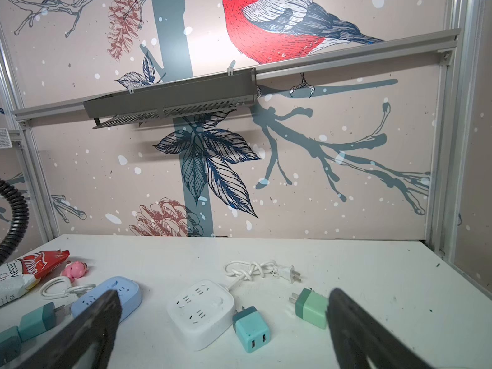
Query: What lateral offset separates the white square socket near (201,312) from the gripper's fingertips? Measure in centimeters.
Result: Roughly 3.4 cm left.
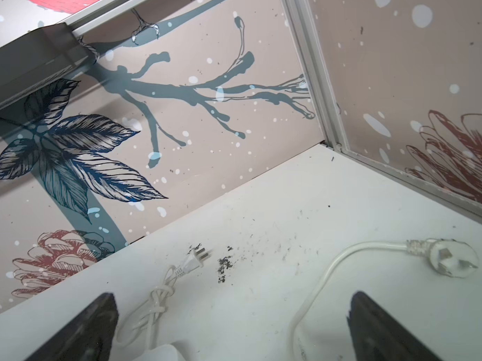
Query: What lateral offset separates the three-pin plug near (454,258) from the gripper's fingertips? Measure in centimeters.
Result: Roughly 20.0 cm right.
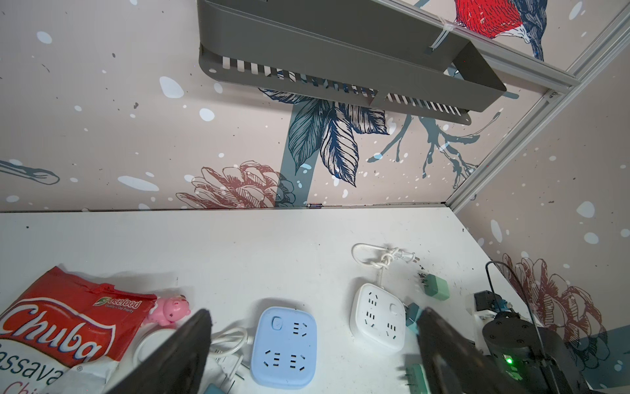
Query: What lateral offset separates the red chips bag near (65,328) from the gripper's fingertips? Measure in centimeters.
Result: Roughly 31.2 cm left.
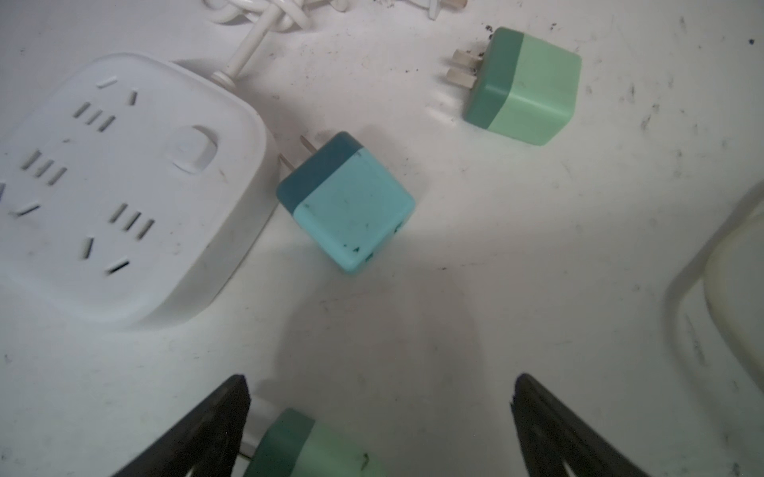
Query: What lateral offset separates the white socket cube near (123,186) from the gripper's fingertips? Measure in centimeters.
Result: Roughly 9.5 cm left.
